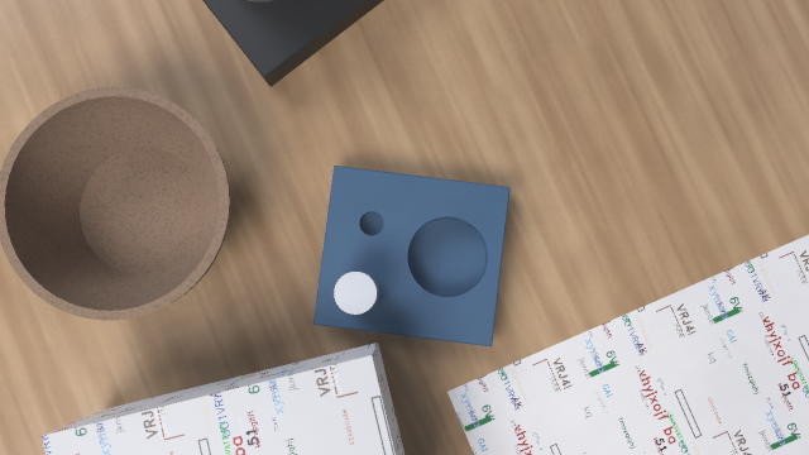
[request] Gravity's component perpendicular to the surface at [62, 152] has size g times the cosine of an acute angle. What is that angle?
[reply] 66°
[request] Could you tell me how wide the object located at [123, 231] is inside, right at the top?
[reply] 7.6cm
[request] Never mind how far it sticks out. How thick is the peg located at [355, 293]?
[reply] 1.5cm
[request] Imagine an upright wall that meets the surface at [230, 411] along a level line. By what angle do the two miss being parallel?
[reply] 90°
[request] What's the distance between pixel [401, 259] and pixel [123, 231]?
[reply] 11.1cm
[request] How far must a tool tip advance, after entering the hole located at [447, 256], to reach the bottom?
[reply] 0.9cm
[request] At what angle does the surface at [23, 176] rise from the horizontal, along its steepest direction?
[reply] 77°
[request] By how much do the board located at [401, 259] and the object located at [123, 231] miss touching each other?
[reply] 3.7cm
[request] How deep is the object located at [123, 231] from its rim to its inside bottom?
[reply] 3.2cm
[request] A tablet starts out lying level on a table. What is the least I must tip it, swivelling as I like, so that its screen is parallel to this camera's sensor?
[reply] 4°
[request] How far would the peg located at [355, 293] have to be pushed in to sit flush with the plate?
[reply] 2.0cm
